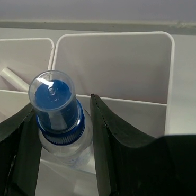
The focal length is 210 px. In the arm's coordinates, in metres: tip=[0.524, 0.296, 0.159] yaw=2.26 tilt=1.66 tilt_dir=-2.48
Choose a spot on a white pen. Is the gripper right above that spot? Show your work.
White pen: pixel (13, 78)
Going straight down, the gripper lands at: (106, 166)
Error right in the image ≈ -0.084 m
Error up in the image ≈ 0.081 m
Image right, in the arm's axes = (cos(yaw), sin(yaw)) = (cos(2.26), sin(2.26)) = (-0.636, 0.772)
Image up, in the arm's axes = (-sin(yaw), cos(yaw)) = (-0.772, -0.636)
Move = error right * image right + error up * image up = -0.084 * (-0.636, 0.772) + 0.081 * (-0.772, -0.636) = (-0.009, -0.116) m
Target = tip + move = (0.524, 0.296) + (-0.009, -0.116) = (0.515, 0.180) m
Length of the move = sqrt((-0.009)^2 + (-0.116)^2) = 0.116 m
Lined up (within 0.02 m)? 0.116 >= 0.02, so no
